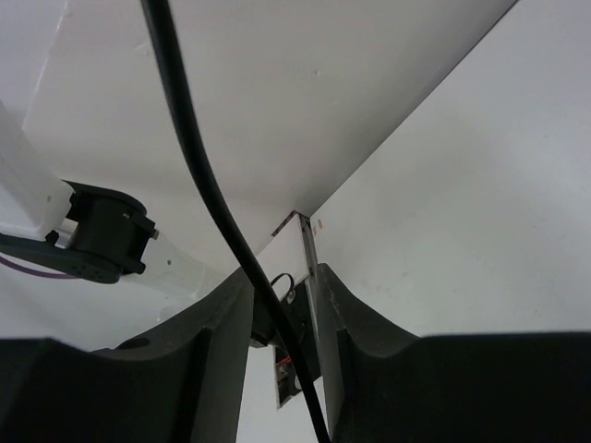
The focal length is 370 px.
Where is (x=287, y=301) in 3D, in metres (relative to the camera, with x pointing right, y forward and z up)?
(-0.019, 0.717, -0.151)

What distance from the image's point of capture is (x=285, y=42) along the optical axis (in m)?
0.64

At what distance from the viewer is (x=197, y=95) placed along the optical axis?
677 mm

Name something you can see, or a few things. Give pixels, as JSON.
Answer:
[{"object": "cord", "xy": [199, 166]}]

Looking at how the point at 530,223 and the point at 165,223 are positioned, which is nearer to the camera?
the point at 530,223

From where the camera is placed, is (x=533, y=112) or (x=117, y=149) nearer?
(x=533, y=112)

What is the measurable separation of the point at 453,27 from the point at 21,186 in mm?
712

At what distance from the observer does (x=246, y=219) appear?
0.88 meters

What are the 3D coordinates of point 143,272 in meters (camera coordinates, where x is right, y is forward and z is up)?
(-0.181, 0.429, -0.057)

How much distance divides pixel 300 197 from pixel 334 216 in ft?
0.52

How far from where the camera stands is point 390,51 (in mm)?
672

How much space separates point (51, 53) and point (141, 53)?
0.14 m

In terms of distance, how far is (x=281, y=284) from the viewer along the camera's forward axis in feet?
2.52

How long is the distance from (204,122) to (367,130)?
33.3cm

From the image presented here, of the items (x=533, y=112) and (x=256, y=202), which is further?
(x=256, y=202)

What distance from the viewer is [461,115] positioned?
549 mm

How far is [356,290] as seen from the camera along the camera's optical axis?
1.880 feet

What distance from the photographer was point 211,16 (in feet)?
1.97
